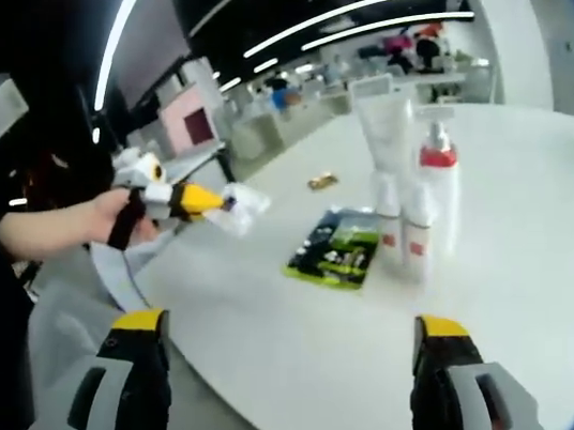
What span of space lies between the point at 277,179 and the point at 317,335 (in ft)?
1.57

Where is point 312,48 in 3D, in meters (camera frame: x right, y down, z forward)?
(0.585, -3.808, 4.169)

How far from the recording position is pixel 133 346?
2.51 inches

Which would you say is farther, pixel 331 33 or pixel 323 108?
pixel 331 33

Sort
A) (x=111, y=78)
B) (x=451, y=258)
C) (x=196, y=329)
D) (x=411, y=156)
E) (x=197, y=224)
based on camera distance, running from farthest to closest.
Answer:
(x=111, y=78)
(x=197, y=224)
(x=196, y=329)
(x=451, y=258)
(x=411, y=156)

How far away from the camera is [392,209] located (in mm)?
193

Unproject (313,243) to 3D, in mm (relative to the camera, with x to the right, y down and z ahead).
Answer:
(39, 42, 335)

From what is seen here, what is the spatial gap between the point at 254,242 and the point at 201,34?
4.49 m

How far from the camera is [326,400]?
146mm

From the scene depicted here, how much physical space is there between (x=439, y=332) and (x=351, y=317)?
0.509 feet

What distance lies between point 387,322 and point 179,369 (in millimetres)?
256

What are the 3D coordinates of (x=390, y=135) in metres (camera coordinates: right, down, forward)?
(0.100, -0.077, 0.195)

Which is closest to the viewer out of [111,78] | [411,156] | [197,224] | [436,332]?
[436,332]

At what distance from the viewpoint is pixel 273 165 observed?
0.76 m

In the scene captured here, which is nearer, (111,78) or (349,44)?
(111,78)

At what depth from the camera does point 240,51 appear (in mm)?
4139

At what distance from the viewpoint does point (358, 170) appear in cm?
49.3

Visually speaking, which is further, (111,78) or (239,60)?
(239,60)

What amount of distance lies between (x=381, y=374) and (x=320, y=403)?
0.06 m

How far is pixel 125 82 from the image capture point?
2.155ft

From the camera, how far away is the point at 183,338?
10.26 inches

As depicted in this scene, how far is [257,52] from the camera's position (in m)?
4.24

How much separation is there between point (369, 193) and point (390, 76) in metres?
1.69
